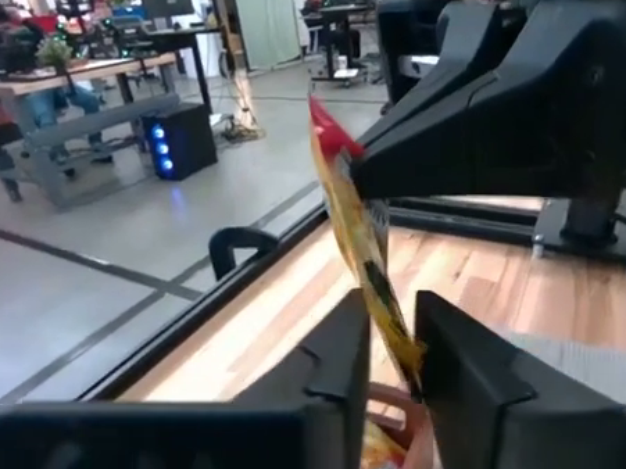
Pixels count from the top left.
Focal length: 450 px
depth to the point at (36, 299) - 2.39m
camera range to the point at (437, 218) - 0.63m
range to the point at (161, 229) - 2.95m
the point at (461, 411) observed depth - 0.07m
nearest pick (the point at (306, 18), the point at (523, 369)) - the point at (523, 369)
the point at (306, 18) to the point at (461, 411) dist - 5.87m
